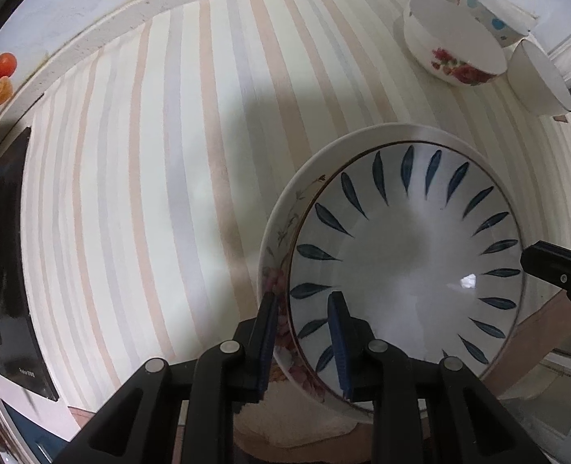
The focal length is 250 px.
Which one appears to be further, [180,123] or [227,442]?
[180,123]

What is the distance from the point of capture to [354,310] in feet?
0.447

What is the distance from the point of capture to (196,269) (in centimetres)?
18.1

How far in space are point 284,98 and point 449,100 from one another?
16.3 centimetres

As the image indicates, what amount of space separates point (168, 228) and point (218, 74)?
0.479ft

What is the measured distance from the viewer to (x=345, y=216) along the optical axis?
0.426 ft

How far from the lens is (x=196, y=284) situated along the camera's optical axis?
180mm

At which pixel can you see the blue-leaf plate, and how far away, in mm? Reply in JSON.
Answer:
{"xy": [405, 250], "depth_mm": 142}

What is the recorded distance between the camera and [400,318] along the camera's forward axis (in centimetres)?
13.9

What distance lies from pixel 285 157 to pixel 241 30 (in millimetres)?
163

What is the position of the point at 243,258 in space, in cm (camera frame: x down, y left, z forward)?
(1.9, 3.0, 18.0)

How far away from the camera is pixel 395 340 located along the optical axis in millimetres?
136

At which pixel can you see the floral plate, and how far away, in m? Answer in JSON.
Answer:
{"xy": [276, 258], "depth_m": 0.115}

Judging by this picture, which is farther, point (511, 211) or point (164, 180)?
point (164, 180)

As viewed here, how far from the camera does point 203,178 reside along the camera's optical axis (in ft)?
0.611

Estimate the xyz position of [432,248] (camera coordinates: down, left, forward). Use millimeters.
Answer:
(10, -94, 141)

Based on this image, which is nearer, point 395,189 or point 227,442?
point 227,442

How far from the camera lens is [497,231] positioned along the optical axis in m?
0.123

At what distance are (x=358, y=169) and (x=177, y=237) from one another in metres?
0.141
